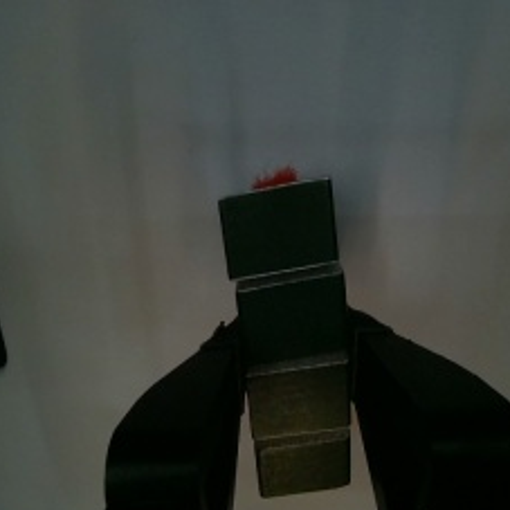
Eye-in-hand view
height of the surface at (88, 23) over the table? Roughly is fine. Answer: It's 0 millimetres up.
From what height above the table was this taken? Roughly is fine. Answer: The camera is at 149 millimetres.
